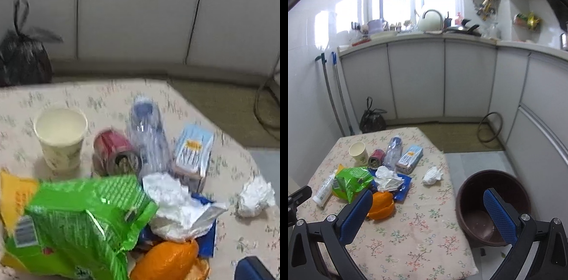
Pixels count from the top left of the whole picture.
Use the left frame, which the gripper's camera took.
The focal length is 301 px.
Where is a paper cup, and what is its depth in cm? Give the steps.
Position in the image: (61, 137)
Endpoints: (39, 143), (82, 143)
Span in pixels = 82 - 39 = 43 px
Actual span ≈ 5.7 cm
Distance from the camera = focal length * actual span / span in pixels = 301 * 5.7 / 43 = 39.9 cm
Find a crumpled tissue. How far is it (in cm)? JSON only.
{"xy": [255, 199], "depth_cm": 38.9}
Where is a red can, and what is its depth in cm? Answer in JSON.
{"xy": [113, 154], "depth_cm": 37.8}
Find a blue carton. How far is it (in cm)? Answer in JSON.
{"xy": [193, 152], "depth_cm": 44.9}
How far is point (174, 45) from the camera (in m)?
0.982
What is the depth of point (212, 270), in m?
0.354
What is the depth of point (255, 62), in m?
1.029
